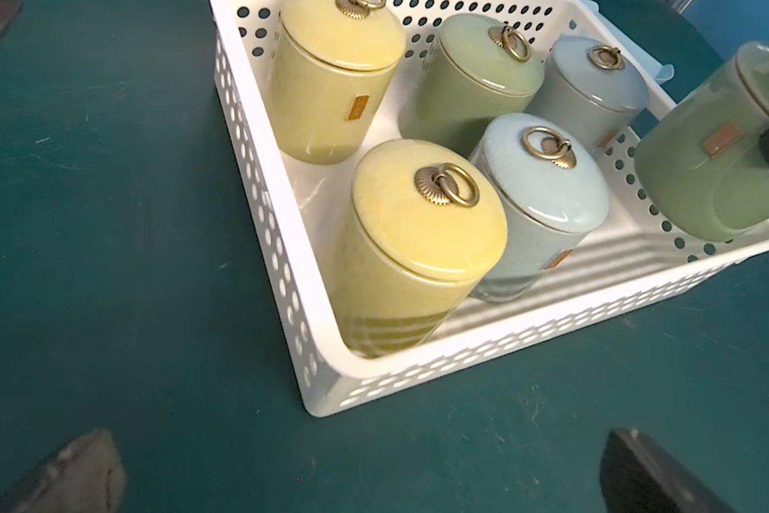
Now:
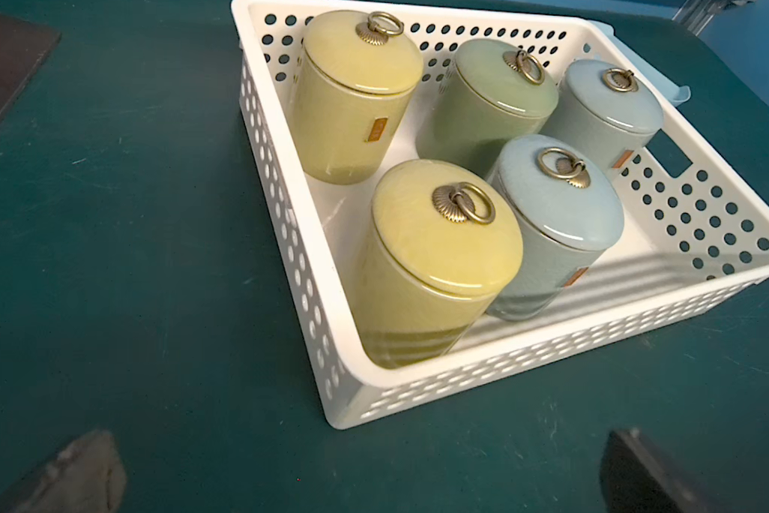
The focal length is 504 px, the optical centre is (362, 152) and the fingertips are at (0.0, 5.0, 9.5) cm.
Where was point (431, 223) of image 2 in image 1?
[413, 206]
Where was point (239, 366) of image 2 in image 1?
[214, 354]
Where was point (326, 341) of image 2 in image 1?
[304, 329]
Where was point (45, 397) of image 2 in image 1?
[8, 392]
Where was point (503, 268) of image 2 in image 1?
[486, 251]
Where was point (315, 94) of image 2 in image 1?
[294, 71]
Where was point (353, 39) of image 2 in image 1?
[333, 12]
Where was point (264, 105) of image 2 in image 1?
[239, 82]
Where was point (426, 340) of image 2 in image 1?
[408, 325]
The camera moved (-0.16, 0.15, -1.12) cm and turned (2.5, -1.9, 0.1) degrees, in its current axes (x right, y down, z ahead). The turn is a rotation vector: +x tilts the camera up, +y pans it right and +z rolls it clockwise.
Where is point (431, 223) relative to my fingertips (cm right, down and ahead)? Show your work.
In image 1: (413, 206)
Lens distortion: small
Without the rotation = (413, 206) rotated by (-2.5, 1.9, -0.1) degrees = (430, 229)
Parallax in y = 229 - 223 = 6 px, too small to triangulate
Depth ≈ 23.2 cm
Right of the camera ≈ 3.2 cm
Down from the camera ≈ 3.0 cm
From the fingertips = (right, down, depth) - fingertips = (3.2, 3.0, 23.2) - (0.0, 5.0, 9.5) = (3.2, -2.0, 13.7) cm
Between the fingers? no
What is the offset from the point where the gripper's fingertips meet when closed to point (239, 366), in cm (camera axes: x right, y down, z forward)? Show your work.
In image 1: (214, 354)
Lens distortion: small, but non-square pixels can throw off triangulation
Depth ≈ 25.7 cm
Right of the camera ≈ -6.3 cm
Down from the camera ≈ 10.1 cm
From the fingertips = (right, down, depth) - fingertips = (-6.3, 10.1, 25.7) - (0.0, 5.0, 9.5) = (-6.3, 5.1, 16.2) cm
Between the fingers? no
